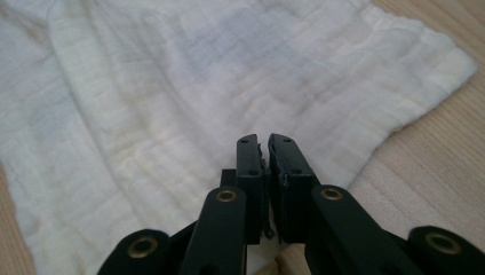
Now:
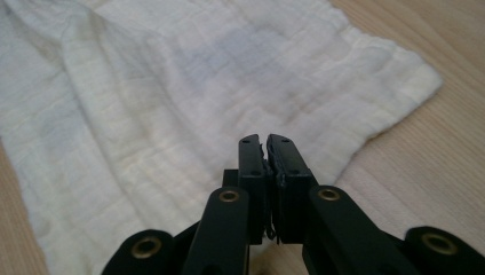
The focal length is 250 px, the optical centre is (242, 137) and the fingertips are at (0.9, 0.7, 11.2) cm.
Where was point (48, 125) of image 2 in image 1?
[38, 112]
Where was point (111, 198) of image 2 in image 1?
[106, 194]
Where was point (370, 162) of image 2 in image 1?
[392, 158]
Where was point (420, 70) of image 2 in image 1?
[451, 54]
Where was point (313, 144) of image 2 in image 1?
[329, 138]
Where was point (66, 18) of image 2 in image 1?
out of view
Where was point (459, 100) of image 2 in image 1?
out of view
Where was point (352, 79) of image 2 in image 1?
[374, 65]
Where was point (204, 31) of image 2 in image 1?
[208, 10]
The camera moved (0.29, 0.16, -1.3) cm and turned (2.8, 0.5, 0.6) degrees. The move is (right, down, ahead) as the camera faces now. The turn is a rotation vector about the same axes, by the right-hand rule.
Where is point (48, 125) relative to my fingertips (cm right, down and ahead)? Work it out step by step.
Same point in image 1: (38, 112)
Lens distortion: small
Corrected for the turn = (38, 112) rotated by (-2.8, -0.5, -0.6) degrees = (35, 126)
Parallax in x = 35 - 48 = -13 px
Pixels from centre = 35 - 242 = -207 px
Depth = (focal length * move right - pixels from centre * move ahead) / parallax = (250 * 0.29 - (-207) * (-1.3)) / (-13) = (72.5 - 269.1) / (-13) = -196.6 / (-13) = 15.1 cm
Right of the camera = (x - centre x) * depth / focal length = (48 - 242) * 15.1 / 250 = -11.7 cm
Down from the camera = (y - centre y) * depth / focal length = (125 - 137) * 15.1 / 250 = -0.7 cm
From the fingertips = (right, down, depth) - fingertips = (-11.7, -0.7, 15.1) - (0.9, 0.7, 11.2) = (-12.6, -1.4, 3.9) cm
Between the fingers? no
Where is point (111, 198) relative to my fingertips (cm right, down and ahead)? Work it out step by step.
Same point in image 1: (106, 194)
Lens distortion: small
Corrected for the turn = (106, 194) rotated by (-2.8, -0.5, -0.6) degrees = (102, 209)
Parallax in y = 209 - 198 = 11 px
Pixels from centre = 209 - 137 = 72 px
Depth = (focal length * move down - pixels from centre * move ahead) / parallax = (250 * 0.16 - 72 * (-1.3)) / 11 = (40 - (-93.6)) / 11 = 133.6 / 11 = 12.1 cm
Right of the camera = (x - centre x) * depth / focal length = (111 - 242) * 12.1 / 250 = -6.3 cm
Down from the camera = (y - centre y) * depth / focal length = (198 - 137) * 12.1 / 250 = 3.0 cm
From the fingertips = (right, down, depth) - fingertips = (-6.3, 3.0, 12.1) - (0.9, 0.7, 11.2) = (-7.2, 2.3, 0.9) cm
Between the fingers? no
